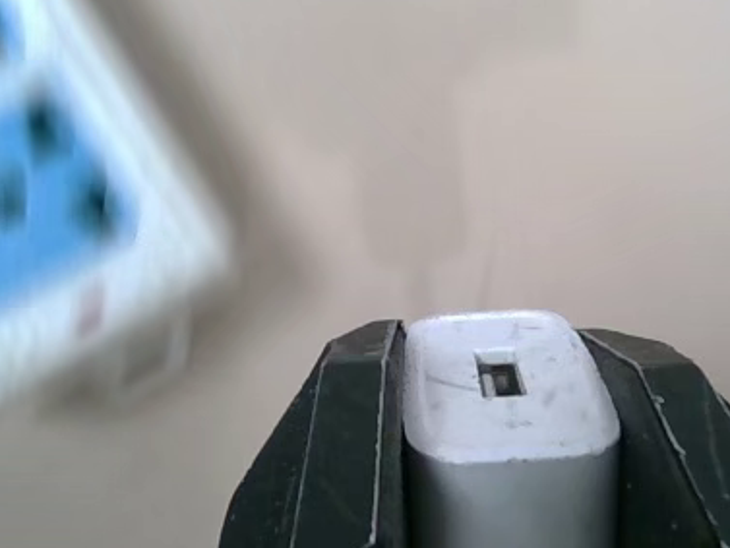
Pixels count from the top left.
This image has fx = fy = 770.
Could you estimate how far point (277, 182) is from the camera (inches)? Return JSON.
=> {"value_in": 7.5}
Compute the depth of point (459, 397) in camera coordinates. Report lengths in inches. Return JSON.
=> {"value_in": 3.2}
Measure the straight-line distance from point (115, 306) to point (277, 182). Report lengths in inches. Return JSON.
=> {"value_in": 2.1}
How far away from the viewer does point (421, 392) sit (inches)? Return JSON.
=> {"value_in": 3.3}
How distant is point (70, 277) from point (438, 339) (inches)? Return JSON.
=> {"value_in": 3.6}
